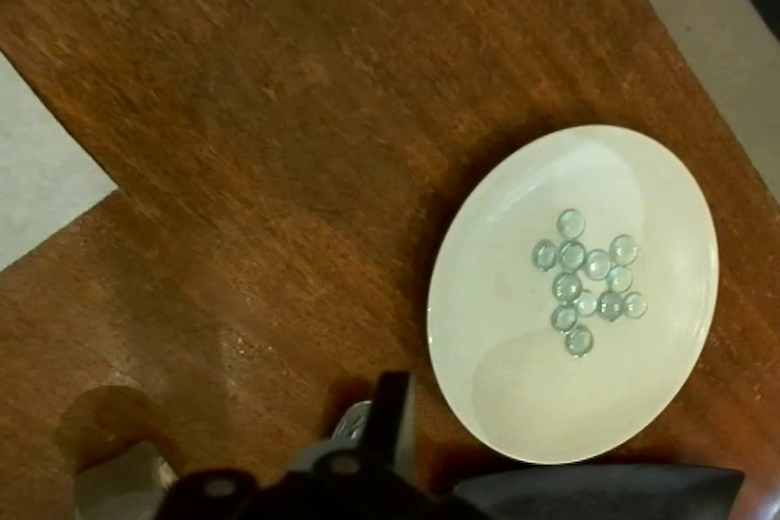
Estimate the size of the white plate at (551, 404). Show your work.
Real size ≈ 21.6 cm
Opposite edges: (502, 452), (643, 135)
Apparent size = √((643 − 502)² + (452 − 135)²) = 347 px
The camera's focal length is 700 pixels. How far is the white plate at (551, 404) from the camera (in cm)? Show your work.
Depth = focal length × real size ÷ apparent size = 700 × 21.6 ÷ 347 = 43.6 cm
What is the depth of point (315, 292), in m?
0.39
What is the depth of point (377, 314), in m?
0.41
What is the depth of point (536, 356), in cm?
46.1
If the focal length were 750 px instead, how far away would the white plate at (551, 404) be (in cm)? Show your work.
Depth = focal length × real size ÷ apparent size = 750 × 21.6 ÷ 347 = 46.7 cm
